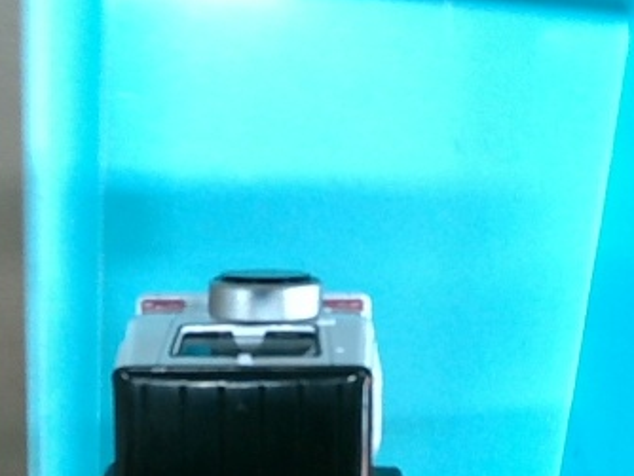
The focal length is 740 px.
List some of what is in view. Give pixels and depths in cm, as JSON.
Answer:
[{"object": "white jeep toy", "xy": [247, 353], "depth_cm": 13.1}]

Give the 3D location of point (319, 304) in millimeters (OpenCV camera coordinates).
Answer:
(1, 13, 145)

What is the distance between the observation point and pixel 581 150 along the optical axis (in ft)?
1.064

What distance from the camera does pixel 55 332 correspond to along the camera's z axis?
8.48 inches

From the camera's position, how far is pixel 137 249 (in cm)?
29.6

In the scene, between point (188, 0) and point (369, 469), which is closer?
point (369, 469)

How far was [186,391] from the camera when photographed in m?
0.121

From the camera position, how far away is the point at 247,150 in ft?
0.973

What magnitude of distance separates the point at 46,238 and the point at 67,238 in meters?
0.030

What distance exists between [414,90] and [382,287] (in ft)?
0.278

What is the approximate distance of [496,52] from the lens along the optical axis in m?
0.308

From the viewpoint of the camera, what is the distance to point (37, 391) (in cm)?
20.3

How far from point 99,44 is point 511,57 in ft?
0.547

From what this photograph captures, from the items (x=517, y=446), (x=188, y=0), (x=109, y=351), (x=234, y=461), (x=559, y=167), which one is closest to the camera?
(x=234, y=461)

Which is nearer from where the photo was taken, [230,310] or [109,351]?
[230,310]

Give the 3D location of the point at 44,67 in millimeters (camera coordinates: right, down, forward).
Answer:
(-69, -43, 184)

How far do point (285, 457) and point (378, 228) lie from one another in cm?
19.6

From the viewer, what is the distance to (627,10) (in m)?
0.310
